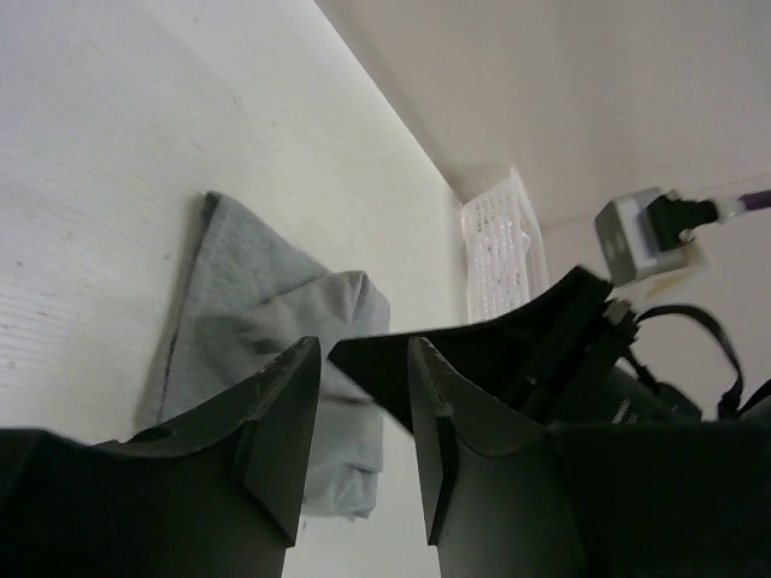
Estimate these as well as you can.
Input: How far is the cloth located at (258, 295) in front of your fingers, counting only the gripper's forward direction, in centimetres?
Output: 12.9
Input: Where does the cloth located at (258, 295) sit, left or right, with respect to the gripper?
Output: left
